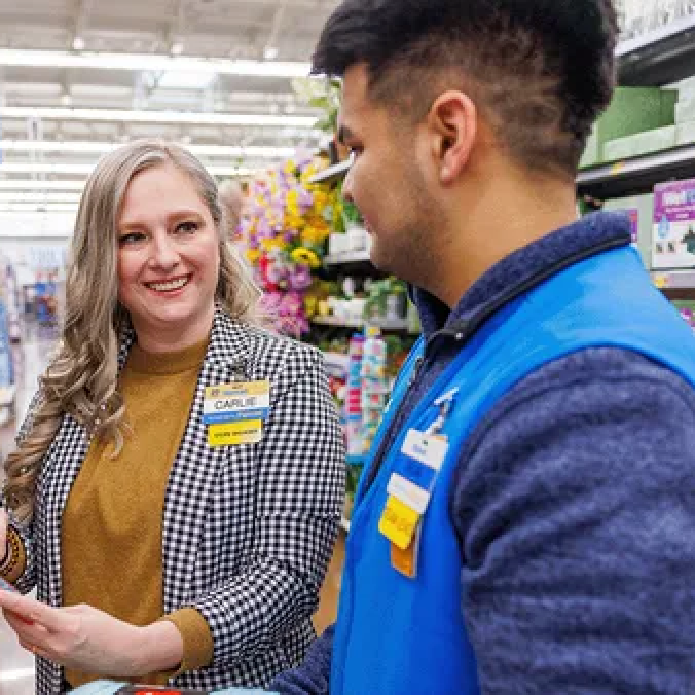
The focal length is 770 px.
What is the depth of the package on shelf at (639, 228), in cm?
291.6
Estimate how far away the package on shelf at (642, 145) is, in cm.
285.7
